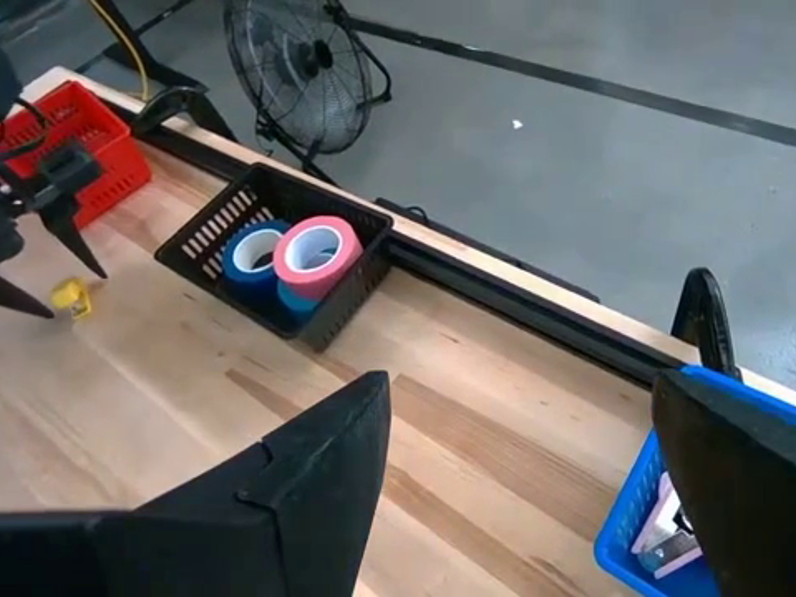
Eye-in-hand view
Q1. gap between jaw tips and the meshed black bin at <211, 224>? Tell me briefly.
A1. The separation between the fingertips and the meshed black bin at <211, 224> measures 0.397 m.

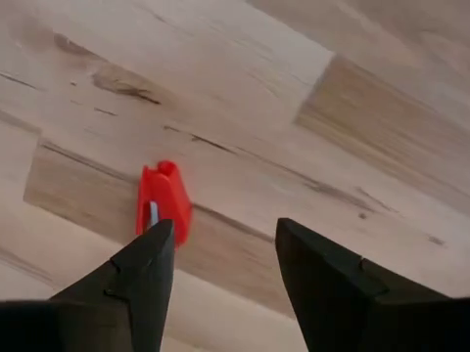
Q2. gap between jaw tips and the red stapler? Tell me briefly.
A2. The separation between the fingertips and the red stapler measures 0.044 m.

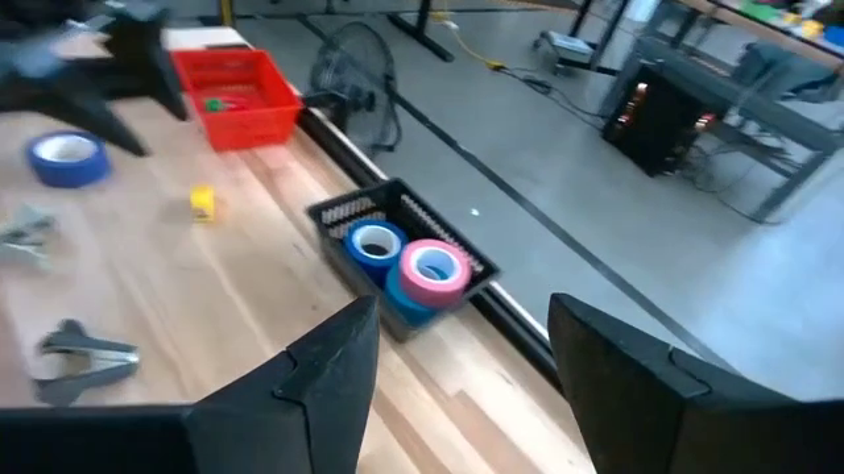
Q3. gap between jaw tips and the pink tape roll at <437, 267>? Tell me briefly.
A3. The separation between the fingertips and the pink tape roll at <437, 267> measures 0.288 m.

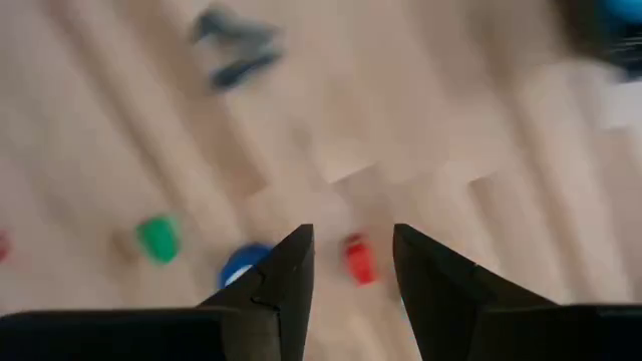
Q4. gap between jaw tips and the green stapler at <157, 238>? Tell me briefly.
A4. The separation between the fingertips and the green stapler at <157, 238> measures 0.219 m.

